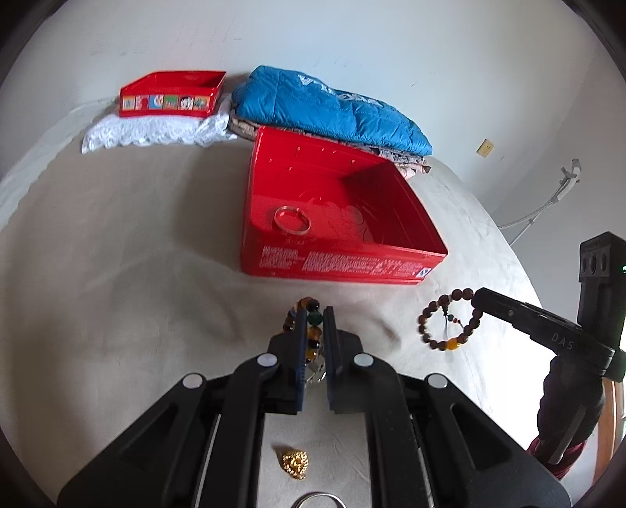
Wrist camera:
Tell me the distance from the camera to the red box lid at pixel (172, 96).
Close to 33.8cm.

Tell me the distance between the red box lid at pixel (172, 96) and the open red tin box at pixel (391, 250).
The distance is about 49.2cm.

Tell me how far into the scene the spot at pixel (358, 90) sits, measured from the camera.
Depth: 62.0cm.

